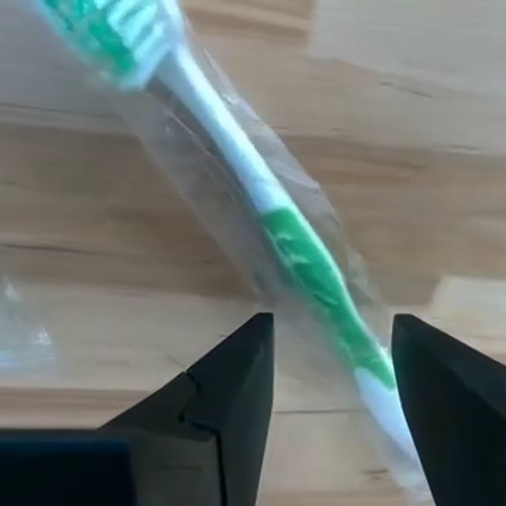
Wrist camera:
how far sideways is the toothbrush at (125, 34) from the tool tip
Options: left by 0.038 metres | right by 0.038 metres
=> left by 0.038 metres
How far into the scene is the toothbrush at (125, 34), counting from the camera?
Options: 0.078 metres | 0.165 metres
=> 0.078 metres
